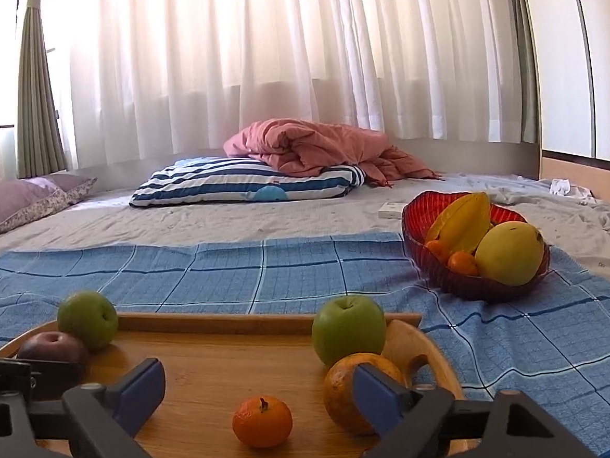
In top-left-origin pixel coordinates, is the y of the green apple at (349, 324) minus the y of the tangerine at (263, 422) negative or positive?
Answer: negative
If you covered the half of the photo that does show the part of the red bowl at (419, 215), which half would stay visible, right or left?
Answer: left
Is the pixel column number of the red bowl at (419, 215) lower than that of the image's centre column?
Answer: no
